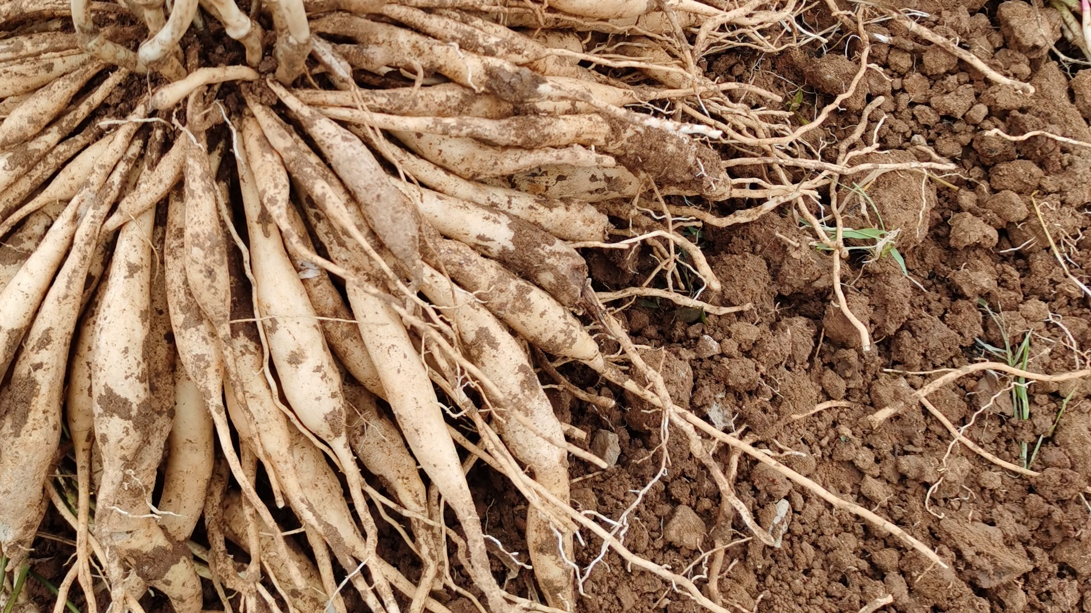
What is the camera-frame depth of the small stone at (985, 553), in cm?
49.4
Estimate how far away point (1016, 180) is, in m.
0.581
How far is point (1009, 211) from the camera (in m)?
0.575
